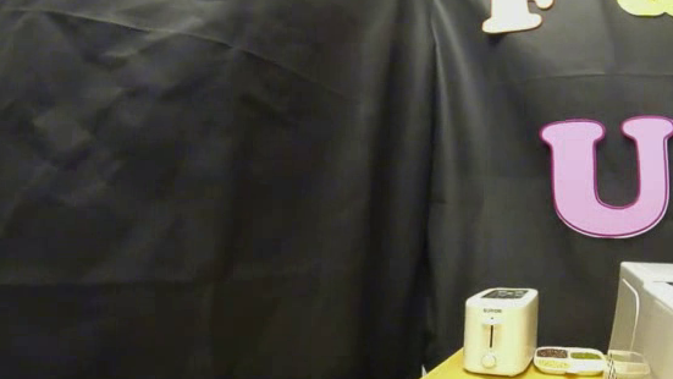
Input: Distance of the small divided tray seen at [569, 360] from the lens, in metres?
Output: 0.600 metres from the camera.
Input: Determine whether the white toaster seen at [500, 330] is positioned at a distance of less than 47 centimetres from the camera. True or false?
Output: False
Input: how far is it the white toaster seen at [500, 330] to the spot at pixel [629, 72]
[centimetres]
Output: Estimated: 72.8 centimetres.
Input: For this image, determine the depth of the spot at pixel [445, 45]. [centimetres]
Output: It's roughly 107.6 centimetres from the lens.
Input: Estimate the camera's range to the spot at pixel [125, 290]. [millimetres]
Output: It's 410 millimetres away.
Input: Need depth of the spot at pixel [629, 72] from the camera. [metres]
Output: Its depth is about 0.684 metres.
